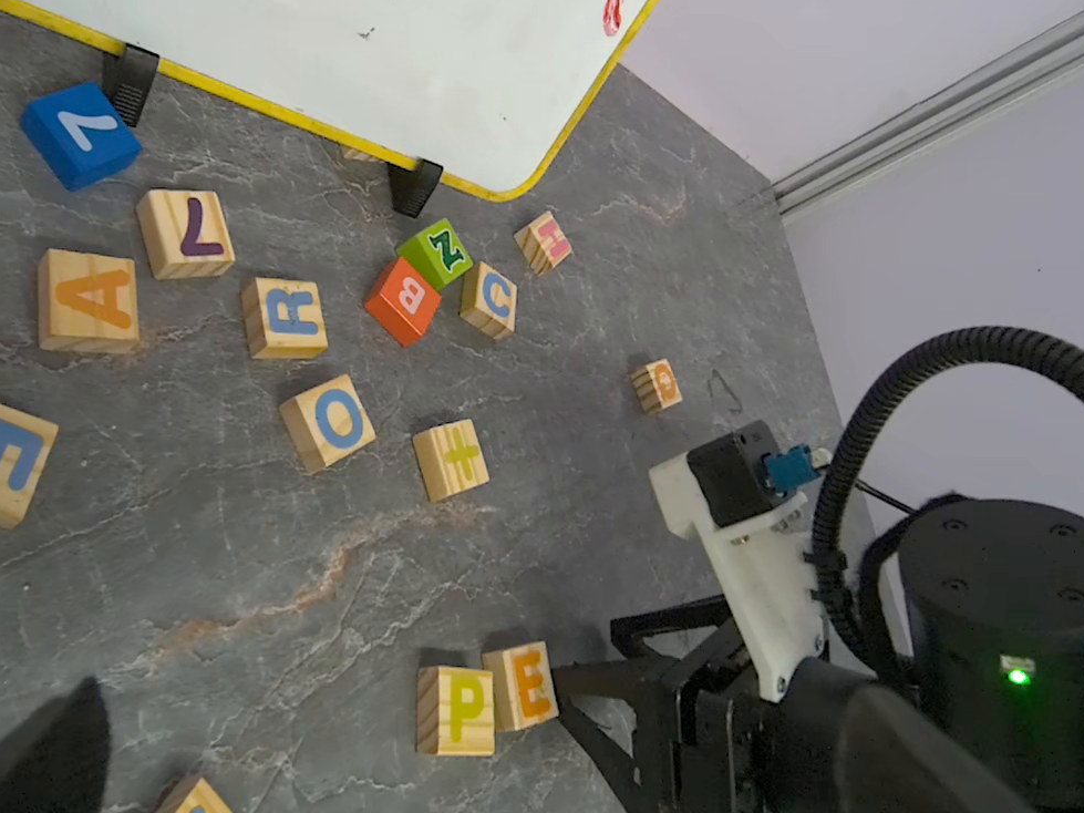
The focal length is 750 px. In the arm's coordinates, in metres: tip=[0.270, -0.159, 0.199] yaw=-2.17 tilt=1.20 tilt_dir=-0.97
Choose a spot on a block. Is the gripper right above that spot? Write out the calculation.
Block: pixel (86, 298)
Going straight down, the gripper lands at: (1, 797)
Gap right in the picture ≈ -0.021 m, ignoring height (the point only appears right of the landing spot because of the viewpoint)
Gap up in the picture ≈ 0.141 m
Picture right, in the arm's axes = (cos(yaw), sin(yaw)) = (cos(-2.17), sin(-2.17)) = (-0.564, -0.826)
Picture up, in the arm's axes = (-sin(yaw), cos(yaw)) = (0.826, -0.564)
Move = gap right * picture right + gap up * picture up = -0.021 * (-0.564, -0.826) + 0.141 * (0.826, -0.564) = (0.128, -0.062) m
Target = tip + move = (0.270, -0.159) + (0.128, -0.062) = (0.398, -0.221) m
Distance to move = sqrt(0.128^2 + (-0.062)^2) = 0.142 m
Lined up (within 0.02 m)? 0.142 >= 0.02, so no
